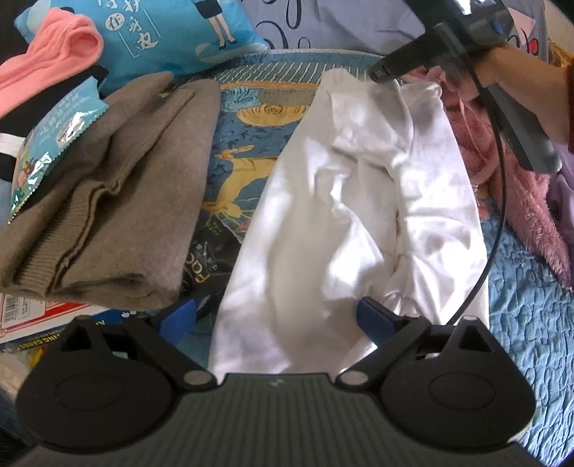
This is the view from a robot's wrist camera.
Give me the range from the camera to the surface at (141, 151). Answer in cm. 23.2cm
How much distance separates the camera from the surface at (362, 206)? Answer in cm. 18.9cm
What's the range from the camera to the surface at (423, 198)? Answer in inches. 7.6in
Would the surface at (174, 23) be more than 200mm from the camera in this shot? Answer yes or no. Yes
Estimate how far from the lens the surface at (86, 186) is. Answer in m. 0.182m
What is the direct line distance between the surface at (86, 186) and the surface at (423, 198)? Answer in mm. 279mm
